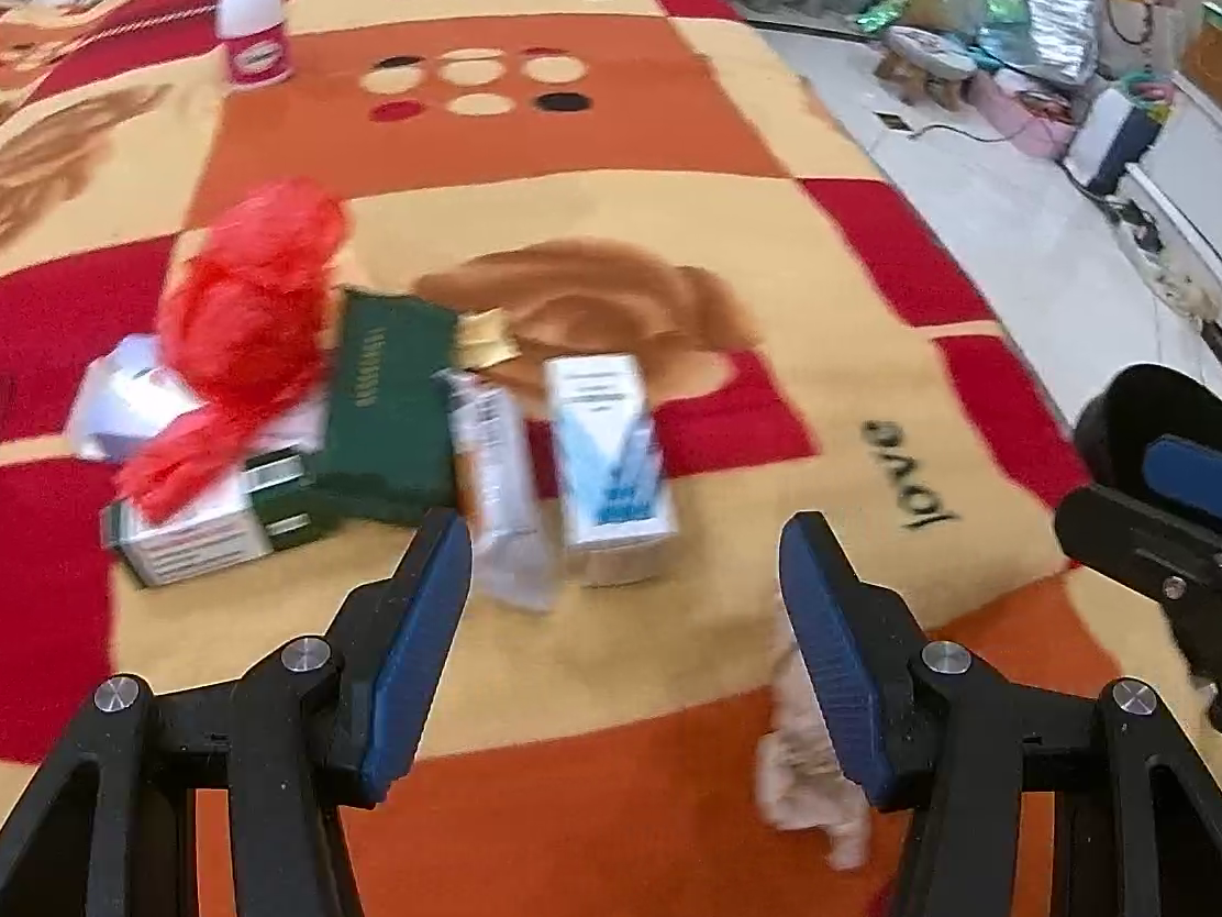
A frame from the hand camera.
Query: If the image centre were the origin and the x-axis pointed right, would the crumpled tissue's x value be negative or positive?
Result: positive
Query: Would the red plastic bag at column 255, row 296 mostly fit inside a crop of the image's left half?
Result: yes
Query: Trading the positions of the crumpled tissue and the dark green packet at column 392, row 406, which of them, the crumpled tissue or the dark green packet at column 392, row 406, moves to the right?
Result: the dark green packet
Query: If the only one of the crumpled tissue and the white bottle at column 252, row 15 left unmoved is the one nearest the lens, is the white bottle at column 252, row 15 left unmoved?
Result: no
